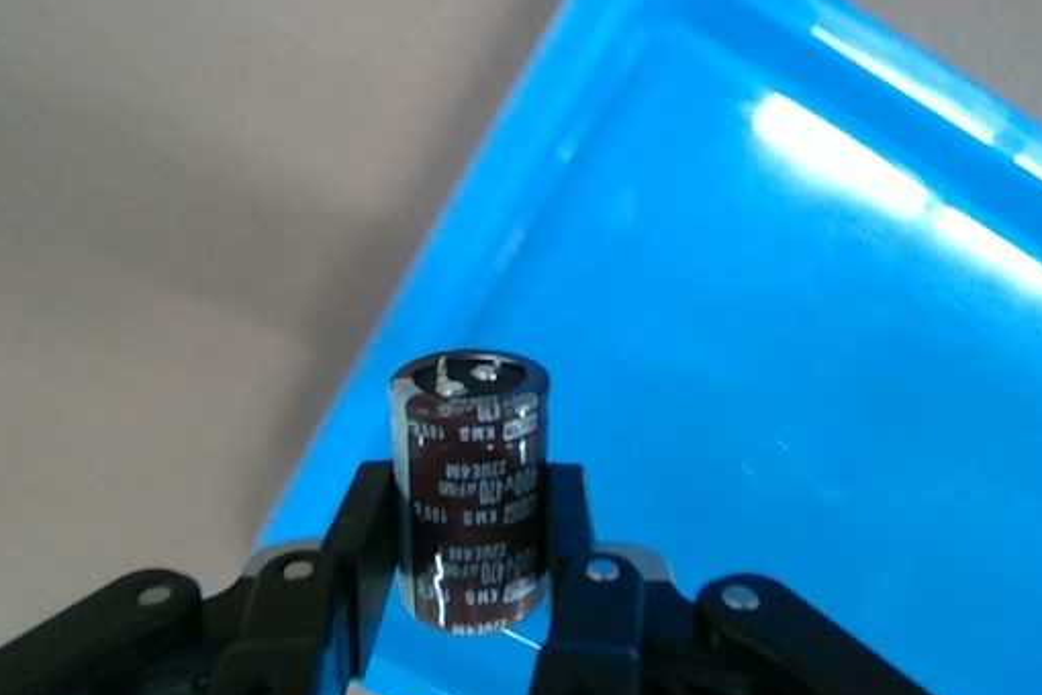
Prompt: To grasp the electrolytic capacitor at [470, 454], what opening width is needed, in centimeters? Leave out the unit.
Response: 2.7

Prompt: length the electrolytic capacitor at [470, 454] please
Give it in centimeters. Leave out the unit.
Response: 5.2

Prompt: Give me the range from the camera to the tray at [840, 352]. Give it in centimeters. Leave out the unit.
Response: 26.2

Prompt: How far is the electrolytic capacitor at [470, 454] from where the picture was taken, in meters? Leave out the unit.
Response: 0.137

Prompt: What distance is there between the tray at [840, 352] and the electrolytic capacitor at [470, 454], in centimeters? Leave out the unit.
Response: 17.0

